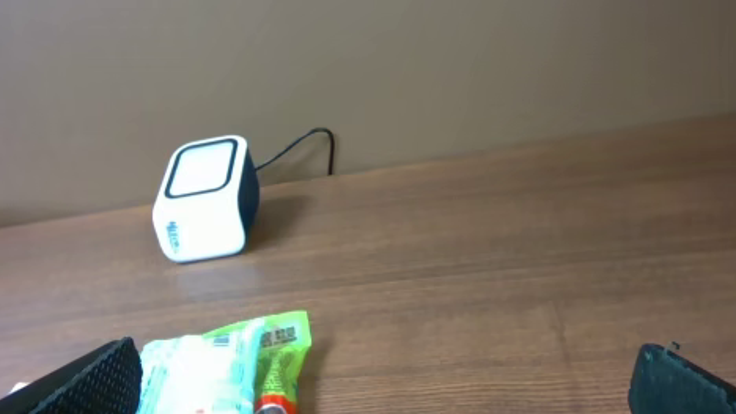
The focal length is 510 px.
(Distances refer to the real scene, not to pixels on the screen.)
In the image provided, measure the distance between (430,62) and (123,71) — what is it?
365mm

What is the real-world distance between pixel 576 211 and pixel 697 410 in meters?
0.411

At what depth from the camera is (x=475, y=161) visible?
592mm

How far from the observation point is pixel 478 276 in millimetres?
409

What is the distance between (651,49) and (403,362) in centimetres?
44.4

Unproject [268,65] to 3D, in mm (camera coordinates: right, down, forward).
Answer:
(-116, -165, 590)

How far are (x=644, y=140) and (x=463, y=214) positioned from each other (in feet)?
0.772

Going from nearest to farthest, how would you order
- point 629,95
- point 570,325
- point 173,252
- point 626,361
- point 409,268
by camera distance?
point 626,361, point 570,325, point 409,268, point 173,252, point 629,95

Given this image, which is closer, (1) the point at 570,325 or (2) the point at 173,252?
(1) the point at 570,325

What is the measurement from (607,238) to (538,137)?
21.7cm

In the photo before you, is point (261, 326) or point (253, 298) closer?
point (261, 326)

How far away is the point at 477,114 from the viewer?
1.954 feet

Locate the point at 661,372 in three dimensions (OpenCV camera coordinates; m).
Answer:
(0.049, 0.028, 0.085)

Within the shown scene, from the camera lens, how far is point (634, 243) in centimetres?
40.2

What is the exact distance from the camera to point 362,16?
55.3 centimetres

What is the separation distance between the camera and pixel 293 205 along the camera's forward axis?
0.593 metres

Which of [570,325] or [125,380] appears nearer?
[125,380]

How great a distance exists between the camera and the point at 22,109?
25.48 inches

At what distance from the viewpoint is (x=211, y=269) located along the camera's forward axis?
508 mm

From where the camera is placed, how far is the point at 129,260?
0.561 m

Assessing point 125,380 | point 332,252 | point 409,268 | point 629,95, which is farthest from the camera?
point 629,95

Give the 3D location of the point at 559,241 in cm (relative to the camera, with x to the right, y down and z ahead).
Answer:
(16.1, 2.9, 42.5)

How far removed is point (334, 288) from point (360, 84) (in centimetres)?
26.3
